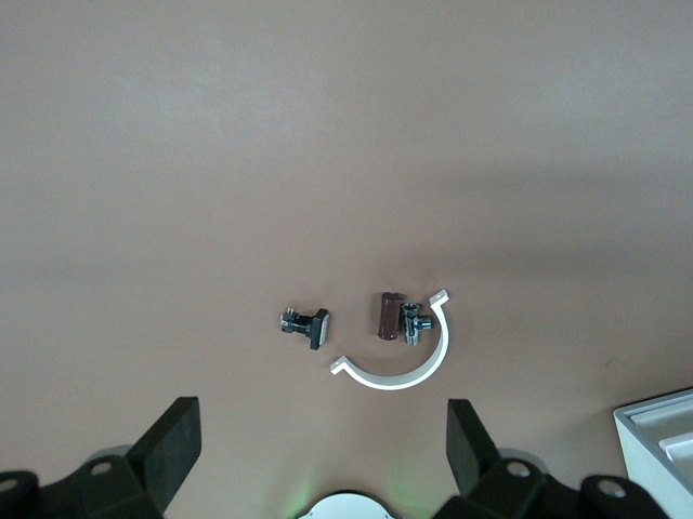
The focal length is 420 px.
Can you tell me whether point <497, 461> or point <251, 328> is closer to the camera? point <497, 461>
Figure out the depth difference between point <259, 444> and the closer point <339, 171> approximately 0.131 m
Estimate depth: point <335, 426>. approximately 0.658 m
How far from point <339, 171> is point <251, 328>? approximately 0.259 m
